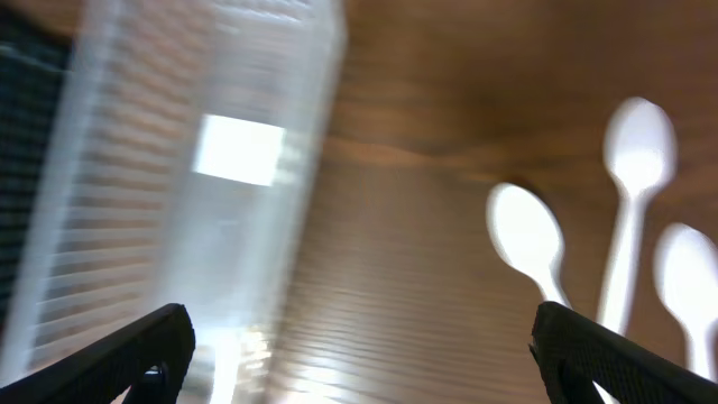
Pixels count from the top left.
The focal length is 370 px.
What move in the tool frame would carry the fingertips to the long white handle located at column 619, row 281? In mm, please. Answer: Go 171 millimetres right, 74 millimetres down and 122 millimetres forward.
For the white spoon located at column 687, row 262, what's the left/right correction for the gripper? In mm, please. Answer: That's 211 millimetres right.
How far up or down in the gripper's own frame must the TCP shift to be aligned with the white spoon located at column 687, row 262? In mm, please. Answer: The up/down move of the end effector in its own frame that lines it up with the white spoon located at column 687, row 262 is 60 millimetres down.
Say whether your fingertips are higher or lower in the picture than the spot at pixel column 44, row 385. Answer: The fingertips are higher in the picture.
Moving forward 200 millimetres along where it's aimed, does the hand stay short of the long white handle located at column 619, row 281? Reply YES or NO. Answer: NO
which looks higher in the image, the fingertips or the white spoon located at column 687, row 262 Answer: The white spoon located at column 687, row 262 is higher in the image.
